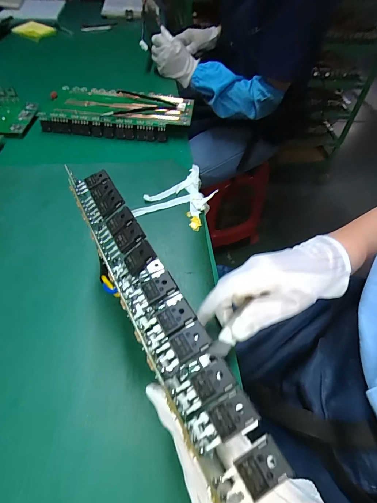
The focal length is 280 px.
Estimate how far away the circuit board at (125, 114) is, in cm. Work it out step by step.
Edge pixels: (39, 112), (190, 122)
Real size ≈ 31.0 cm
Size in pixels = √((190 - 39)² + (122 - 112)²) = 151 px
Distance = focal length · real size / size in pixels = 280 · 31.0 / 151 = 57.5 cm
